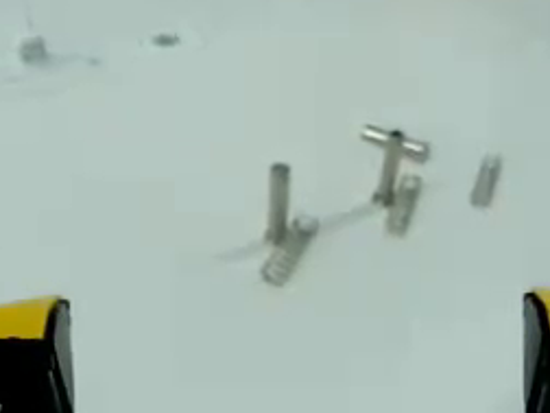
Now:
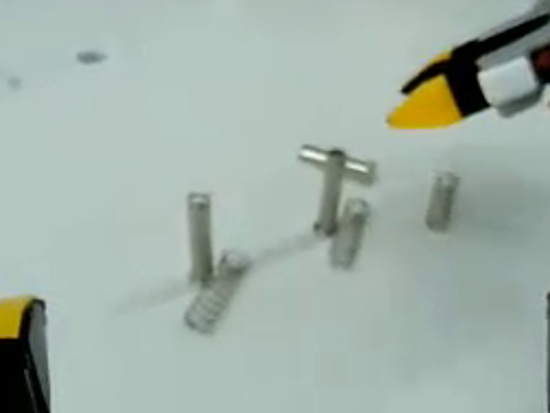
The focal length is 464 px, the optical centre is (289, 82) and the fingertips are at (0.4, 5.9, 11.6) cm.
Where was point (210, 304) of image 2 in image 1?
[283, 261]
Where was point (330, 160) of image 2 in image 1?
[390, 140]
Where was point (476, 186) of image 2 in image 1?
[518, 168]
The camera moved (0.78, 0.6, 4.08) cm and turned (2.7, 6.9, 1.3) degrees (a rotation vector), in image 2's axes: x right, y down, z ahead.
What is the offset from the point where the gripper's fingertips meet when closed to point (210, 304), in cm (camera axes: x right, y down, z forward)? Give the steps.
Match in image 1: (283, 261)
Lens distortion: too large to triangulate
Estimated depth ≈ 22.1 cm
Right of the camera ≈ -4.2 cm
Down from the camera ≈ 11.6 cm
From the fingertips = (right, down, depth) - fingertips = (-4.2, 11.6, 22.1) - (0.4, 5.9, 11.6) = (-4.6, 5.7, 10.5) cm
Would closing now pinch that exact spot? no
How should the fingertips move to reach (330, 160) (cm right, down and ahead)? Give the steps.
Match in image 1: (390, 140)
Lens distortion: small
Corrected for the turn = (390, 140) rotated by (-2.7, -6.9, -1.3) degrees = (335, 159)
Disparity in x = 335 - 330 = 5 px, too small to triangulate
Estimated depth ≈ 26.1 cm
Right of the camera = (x - centre x) · depth / focal length = (330 - 289) · 26.1 / 464 = 2.3 cm
Down from the camera = (y - centre y) · depth / focal length = (160 - 82) · 26.1 / 464 = 4.4 cm
From the fingertips = (right, down, depth) - fingertips = (2.3, 4.4, 26.1) - (0.4, 5.9, 11.6) = (1.9, -1.5, 14.5) cm
Would closing now pinch that exact spot? no
